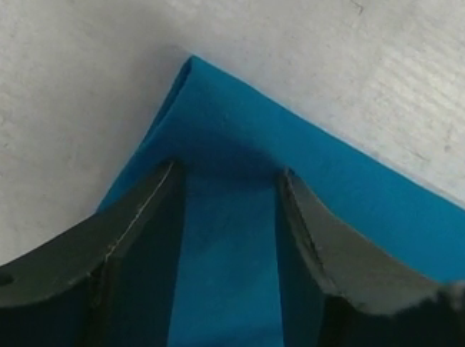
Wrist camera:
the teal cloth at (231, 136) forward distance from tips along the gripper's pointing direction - 1.4 centimeters
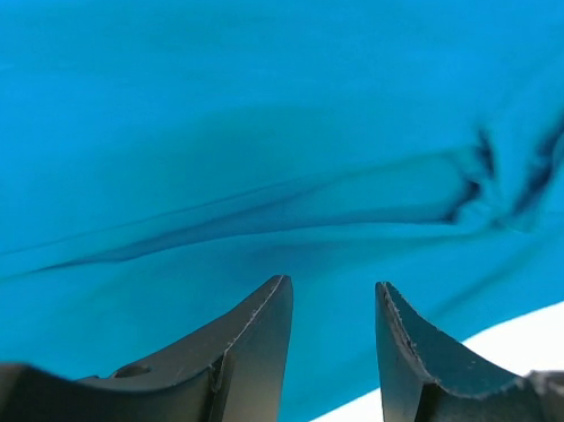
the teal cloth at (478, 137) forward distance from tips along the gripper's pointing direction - 12.2 centimeters
